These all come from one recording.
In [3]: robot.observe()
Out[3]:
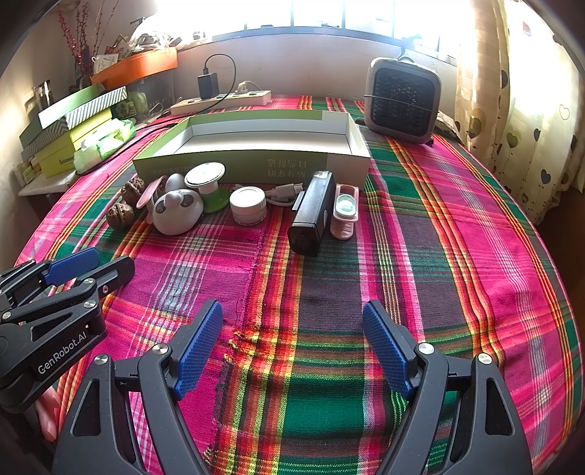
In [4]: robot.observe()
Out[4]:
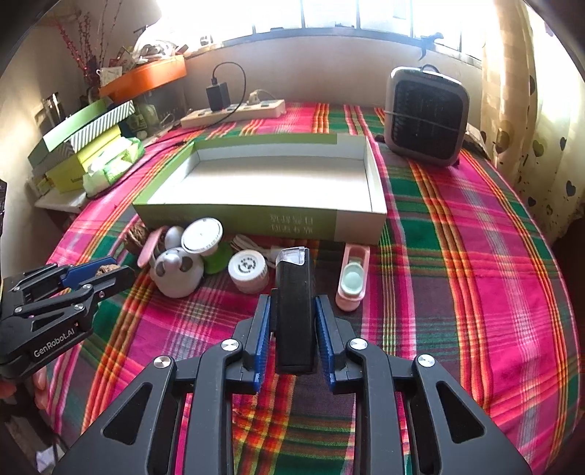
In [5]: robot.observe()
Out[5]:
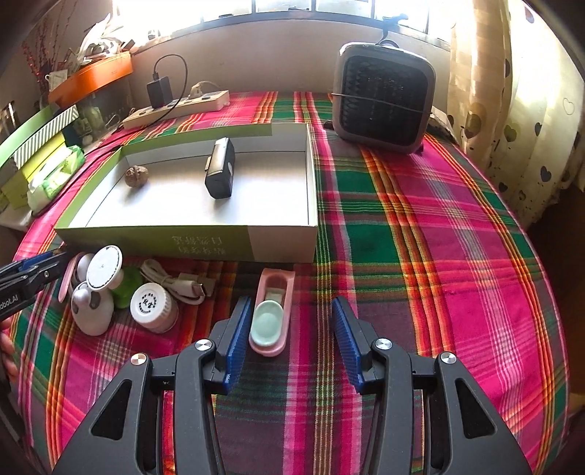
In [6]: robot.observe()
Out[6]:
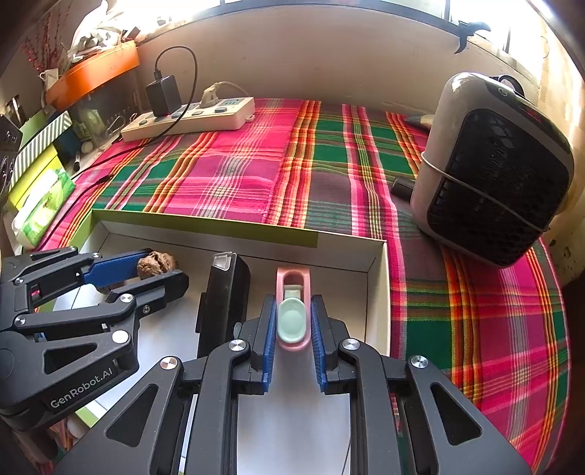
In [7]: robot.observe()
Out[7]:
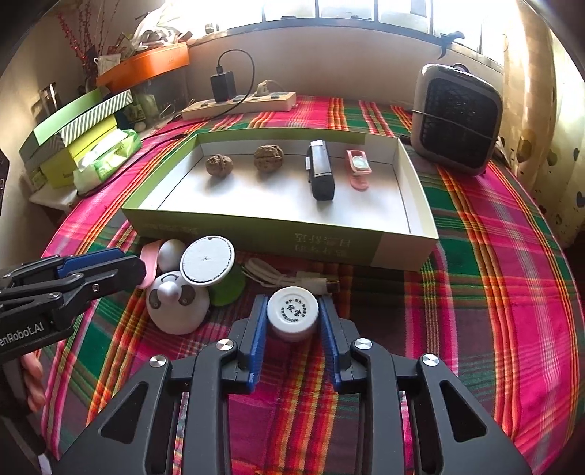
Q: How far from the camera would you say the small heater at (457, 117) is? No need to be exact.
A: 175 mm
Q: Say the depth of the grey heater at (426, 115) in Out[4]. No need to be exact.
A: 215 mm
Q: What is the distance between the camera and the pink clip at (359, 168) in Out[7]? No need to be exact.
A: 186 mm
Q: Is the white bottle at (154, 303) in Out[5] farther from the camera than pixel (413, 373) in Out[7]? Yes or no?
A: yes
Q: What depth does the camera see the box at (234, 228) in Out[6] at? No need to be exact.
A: 130 mm
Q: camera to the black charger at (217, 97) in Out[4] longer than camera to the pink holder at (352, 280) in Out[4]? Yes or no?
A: yes
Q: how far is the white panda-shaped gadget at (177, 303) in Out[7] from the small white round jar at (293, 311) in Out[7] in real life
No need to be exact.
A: 68 mm
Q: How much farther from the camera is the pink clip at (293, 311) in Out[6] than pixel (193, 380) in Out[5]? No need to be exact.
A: 50 mm
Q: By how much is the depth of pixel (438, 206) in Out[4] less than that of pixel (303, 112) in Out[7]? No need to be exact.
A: 163 mm
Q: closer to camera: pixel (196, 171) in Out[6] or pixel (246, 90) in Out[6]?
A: pixel (196, 171) in Out[6]
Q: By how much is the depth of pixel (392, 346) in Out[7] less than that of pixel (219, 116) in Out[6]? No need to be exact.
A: 147 mm
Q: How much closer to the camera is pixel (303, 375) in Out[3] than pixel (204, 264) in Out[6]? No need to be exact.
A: 52 mm
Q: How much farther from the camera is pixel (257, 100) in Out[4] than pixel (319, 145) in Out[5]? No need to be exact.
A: 189 mm
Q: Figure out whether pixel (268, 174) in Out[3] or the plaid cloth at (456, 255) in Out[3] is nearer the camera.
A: the plaid cloth at (456, 255) in Out[3]
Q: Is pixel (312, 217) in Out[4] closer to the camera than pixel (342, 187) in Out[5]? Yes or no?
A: yes
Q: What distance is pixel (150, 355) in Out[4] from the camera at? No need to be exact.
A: 129 mm
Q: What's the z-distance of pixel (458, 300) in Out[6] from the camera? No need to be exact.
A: 126 mm
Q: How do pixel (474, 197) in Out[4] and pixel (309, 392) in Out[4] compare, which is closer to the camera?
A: pixel (309, 392) in Out[4]
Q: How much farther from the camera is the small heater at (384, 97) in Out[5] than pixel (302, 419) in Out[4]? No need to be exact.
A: 90 mm
